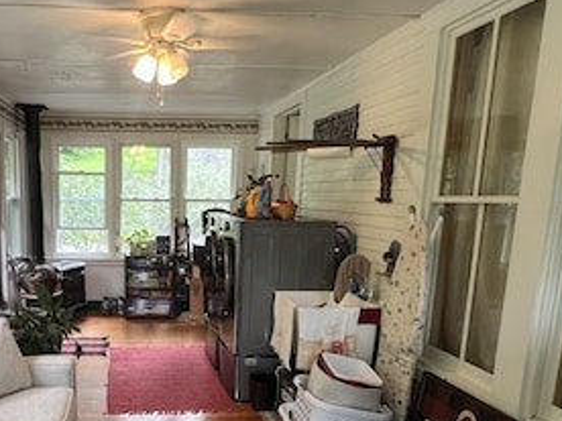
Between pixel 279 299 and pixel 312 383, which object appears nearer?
pixel 312 383

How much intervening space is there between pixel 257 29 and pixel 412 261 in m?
1.60

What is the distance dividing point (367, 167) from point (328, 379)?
1495 mm

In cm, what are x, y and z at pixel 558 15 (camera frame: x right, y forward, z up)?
(95, 225, 66)

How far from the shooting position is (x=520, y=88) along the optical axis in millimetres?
2509

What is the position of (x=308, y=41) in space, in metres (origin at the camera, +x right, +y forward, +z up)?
(0.10, 3.47, 1.02)

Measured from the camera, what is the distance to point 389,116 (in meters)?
3.39

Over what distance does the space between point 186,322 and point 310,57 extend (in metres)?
3.16

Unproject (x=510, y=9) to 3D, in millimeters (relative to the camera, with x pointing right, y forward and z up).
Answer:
(893, 2555, 797)

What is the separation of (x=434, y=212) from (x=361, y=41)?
1298 millimetres

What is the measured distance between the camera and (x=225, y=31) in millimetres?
3144

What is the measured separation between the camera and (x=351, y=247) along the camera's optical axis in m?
3.64

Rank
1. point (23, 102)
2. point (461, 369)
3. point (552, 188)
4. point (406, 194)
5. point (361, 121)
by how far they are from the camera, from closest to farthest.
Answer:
point (552, 188), point (461, 369), point (406, 194), point (361, 121), point (23, 102)

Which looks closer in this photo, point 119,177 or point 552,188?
point 552,188

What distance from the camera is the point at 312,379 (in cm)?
276

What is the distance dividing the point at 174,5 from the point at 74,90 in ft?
7.91

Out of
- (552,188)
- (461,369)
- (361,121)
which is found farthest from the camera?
(361,121)

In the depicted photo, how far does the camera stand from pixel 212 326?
4.11 metres

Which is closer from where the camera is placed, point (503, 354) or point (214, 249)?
point (503, 354)

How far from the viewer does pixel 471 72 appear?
9.30 feet

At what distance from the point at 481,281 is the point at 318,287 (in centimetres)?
125

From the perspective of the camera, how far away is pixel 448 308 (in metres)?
2.78

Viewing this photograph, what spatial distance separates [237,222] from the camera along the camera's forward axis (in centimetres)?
349
